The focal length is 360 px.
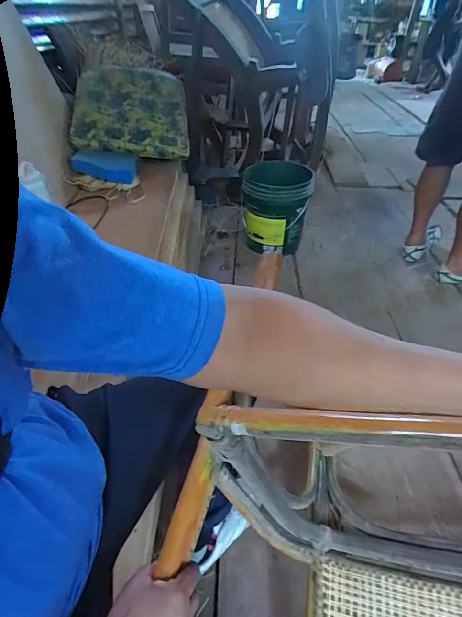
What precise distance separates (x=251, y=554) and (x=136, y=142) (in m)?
1.40

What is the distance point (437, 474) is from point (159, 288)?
3.032ft

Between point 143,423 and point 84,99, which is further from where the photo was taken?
point 84,99

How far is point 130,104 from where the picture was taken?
1.43 m

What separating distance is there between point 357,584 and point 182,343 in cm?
64.9

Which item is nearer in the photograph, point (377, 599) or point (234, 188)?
point (377, 599)

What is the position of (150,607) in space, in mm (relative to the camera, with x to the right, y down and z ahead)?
(-78, 292, 353)

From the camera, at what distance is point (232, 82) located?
5.951 feet

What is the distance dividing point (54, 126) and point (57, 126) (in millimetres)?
15

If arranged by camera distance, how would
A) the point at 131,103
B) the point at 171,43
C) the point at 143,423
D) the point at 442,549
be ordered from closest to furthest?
the point at 143,423
the point at 442,549
the point at 131,103
the point at 171,43

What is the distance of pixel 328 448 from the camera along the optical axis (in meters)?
0.84

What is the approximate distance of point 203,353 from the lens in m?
0.25

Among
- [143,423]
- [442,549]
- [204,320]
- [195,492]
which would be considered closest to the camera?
[204,320]

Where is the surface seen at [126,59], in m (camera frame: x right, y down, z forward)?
(-0.492, -1.164, 1.689)

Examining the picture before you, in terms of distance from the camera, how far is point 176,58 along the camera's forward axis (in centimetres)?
208.5

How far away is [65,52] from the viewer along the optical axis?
1.61 meters

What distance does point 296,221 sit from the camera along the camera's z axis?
1.50m

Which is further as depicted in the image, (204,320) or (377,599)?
(377,599)

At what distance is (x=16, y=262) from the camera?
19.8 cm

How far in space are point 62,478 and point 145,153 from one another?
4.385 ft

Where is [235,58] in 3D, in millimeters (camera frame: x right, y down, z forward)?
(18, -1114, 1607)

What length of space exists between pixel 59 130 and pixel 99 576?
1.44 meters

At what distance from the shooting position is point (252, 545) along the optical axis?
76.3cm
